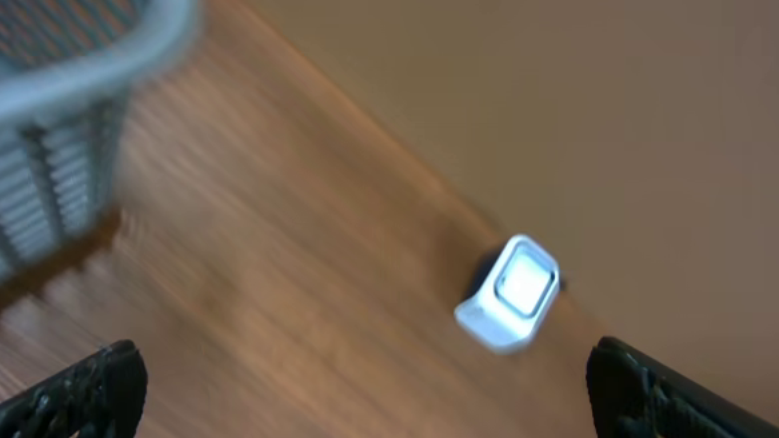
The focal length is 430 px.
**Lateral offset, tool tip to the grey basket at column 58, row 35? (in centimetres) A rough figure will do. Answer in a sentence.**
The TCP must translate sideways to align with the grey basket at column 58, row 35, by 24 centimetres left.

**Along the direction of approach, how far does the grey basket at column 58, row 35 lie ahead of the tips? (in centimetres) A rough figure will do. Answer in a sentence.**
Counting only the direction the gripper points, the grey basket at column 58, row 35 is ahead of the jaw tips by 28 centimetres.

**To aim straight at the grey basket at column 58, row 35, how far up or down in the gripper's own frame should the gripper travel? (in centimetres) A rough figure will do. Answer in a sentence.**
Relative to where the jaws point in the wrist view, the grey basket at column 58, row 35 is 5 centimetres up.

